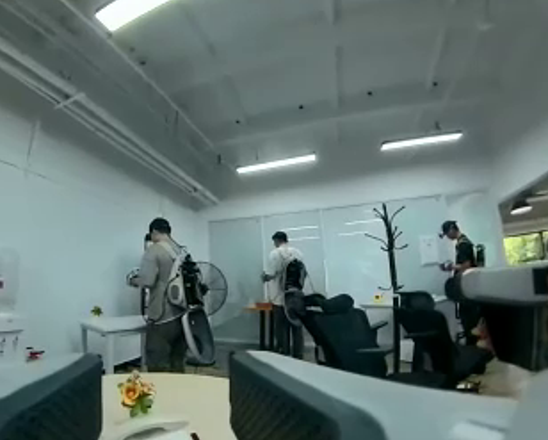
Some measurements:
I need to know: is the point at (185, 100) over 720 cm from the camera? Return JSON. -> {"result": false}
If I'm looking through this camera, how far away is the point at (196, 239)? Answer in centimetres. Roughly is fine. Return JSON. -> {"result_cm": 525}
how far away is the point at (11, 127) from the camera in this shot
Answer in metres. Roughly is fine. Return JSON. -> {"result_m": 1.53}
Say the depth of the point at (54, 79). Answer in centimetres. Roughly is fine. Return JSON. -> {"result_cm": 152}
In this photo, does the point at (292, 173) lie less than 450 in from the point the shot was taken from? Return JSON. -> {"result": true}
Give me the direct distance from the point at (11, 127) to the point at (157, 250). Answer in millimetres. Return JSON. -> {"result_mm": 1778}
